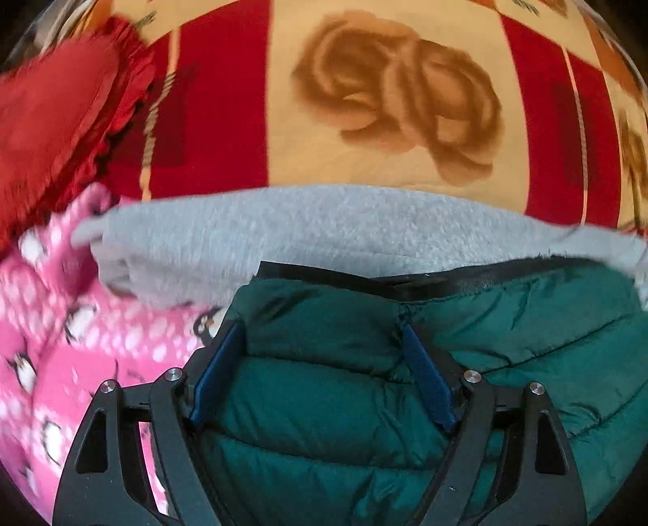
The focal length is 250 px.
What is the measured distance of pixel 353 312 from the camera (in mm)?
121

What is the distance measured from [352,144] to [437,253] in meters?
0.113

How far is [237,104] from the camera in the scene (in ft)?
0.609

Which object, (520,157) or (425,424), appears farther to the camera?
(520,157)

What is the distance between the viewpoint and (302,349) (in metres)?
0.111

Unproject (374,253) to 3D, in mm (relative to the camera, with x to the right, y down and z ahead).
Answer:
(37, -8, 173)

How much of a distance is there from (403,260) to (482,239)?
7.9 centimetres

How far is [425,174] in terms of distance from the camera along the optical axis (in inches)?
7.80

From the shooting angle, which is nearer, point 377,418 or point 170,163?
point 377,418

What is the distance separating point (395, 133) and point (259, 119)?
0.389 ft

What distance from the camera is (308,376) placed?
0.102 meters

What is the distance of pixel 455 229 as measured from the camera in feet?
0.599

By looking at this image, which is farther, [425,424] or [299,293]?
[299,293]

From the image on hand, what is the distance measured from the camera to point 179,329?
0.538ft

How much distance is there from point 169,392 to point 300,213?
0.479 ft

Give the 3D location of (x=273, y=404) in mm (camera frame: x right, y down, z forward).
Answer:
(-20, 57, 90)

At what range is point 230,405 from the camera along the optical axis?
0.087 metres

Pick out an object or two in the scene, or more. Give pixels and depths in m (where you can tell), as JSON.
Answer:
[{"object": "dark green quilted puffer jacket", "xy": [324, 388], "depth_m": 0.097}, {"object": "grey sweatshirt", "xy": [308, 234], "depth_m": 0.174}, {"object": "red frilled cushion", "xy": [53, 113]}]
